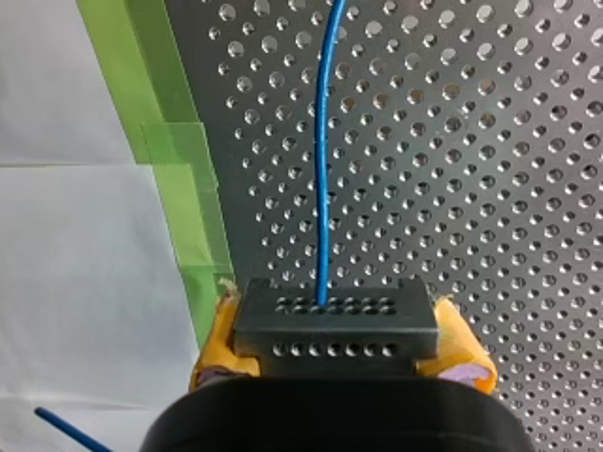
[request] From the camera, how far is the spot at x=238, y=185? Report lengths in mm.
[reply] Roughly 378mm.
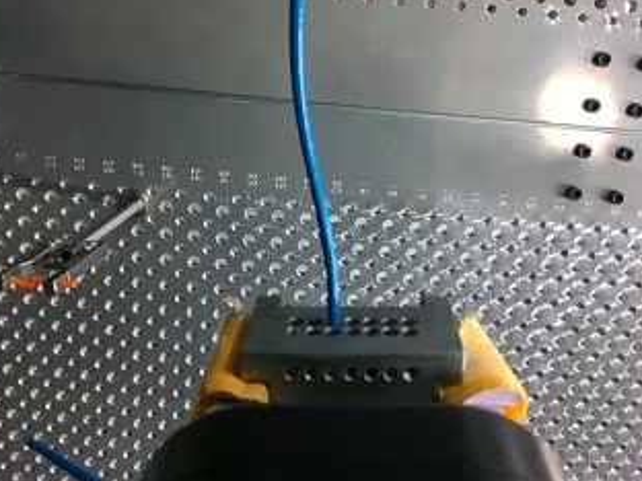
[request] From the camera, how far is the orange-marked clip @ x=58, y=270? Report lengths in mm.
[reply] Roughly 307mm.
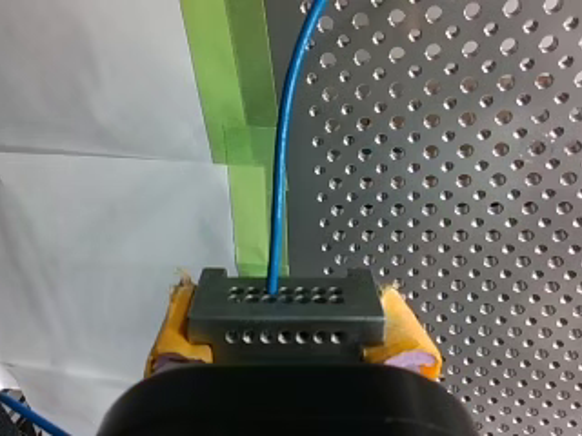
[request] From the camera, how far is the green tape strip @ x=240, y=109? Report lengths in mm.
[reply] Roughly 352mm.
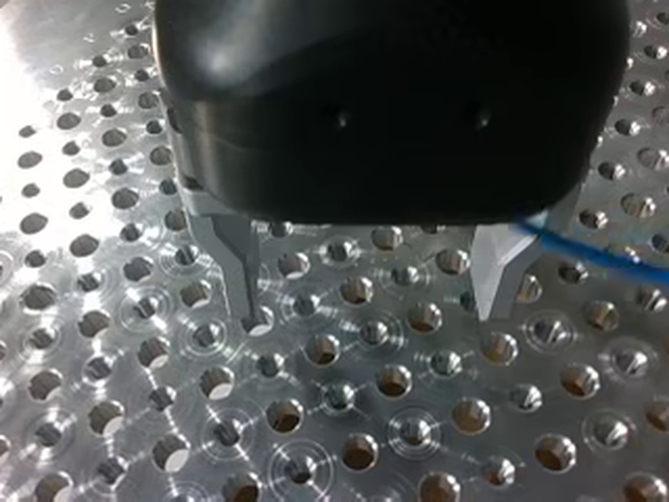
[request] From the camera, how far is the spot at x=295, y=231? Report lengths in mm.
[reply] Roughly 187mm.
